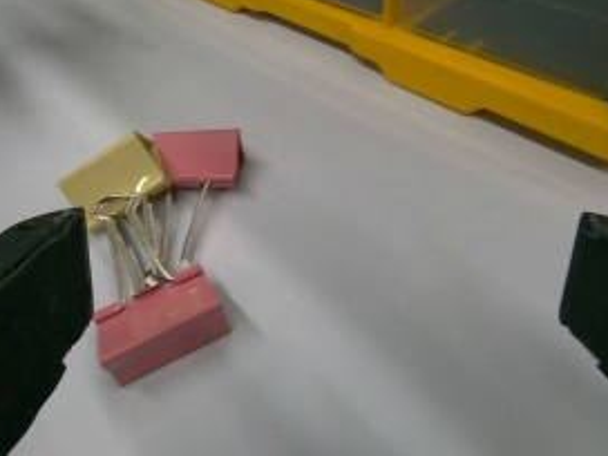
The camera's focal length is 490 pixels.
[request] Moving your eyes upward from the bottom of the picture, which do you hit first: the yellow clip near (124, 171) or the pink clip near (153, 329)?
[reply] the pink clip
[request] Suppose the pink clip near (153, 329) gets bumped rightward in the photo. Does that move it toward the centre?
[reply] yes
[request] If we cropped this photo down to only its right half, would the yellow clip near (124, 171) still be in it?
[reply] no
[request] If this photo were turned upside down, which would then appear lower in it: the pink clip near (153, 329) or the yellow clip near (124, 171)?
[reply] the yellow clip
